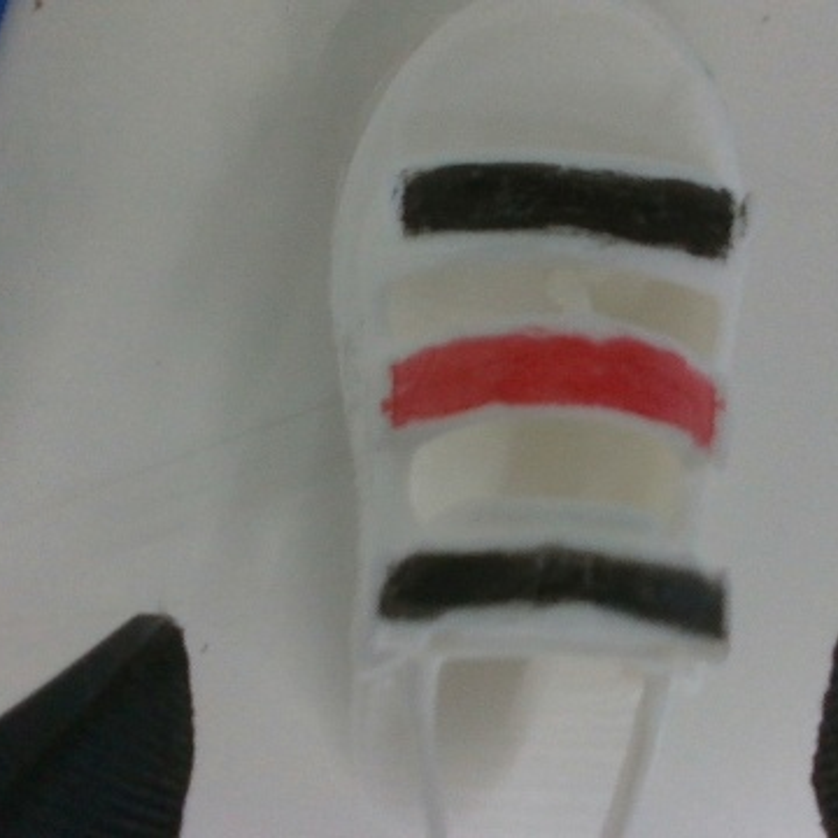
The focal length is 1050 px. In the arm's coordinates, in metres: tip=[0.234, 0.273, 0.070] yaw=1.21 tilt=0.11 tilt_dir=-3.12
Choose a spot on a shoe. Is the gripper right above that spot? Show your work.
Shoe: pixel (545, 350)
Spot straight below the gripper: (505, 691)
Gap right in the picture ≈ 0.004 m
Gap up in the picture ≈ 0.037 m
Picture right, in the arm's axes = (cos(yaw), sin(yaw)) = (cos(1.21), sin(1.21)) = (0.353, 0.936)
Picture up, in the arm's axes = (-sin(yaw), cos(yaw)) = (-0.936, 0.353)
Move = gap right × picture right + gap up × picture up = 0.004 × (0.353, 0.936) + 0.037 × (-0.936, 0.353) = (-0.033, 0.017) m
New position = tip + move = (0.234, 0.273) + (-0.033, 0.017) = (0.201, 0.290) m
Length of the move = √((-0.033)² + 0.017²) = 0.037 m
Lined up (within 0.02 m)? 0.037 ≥ 0.02, so no
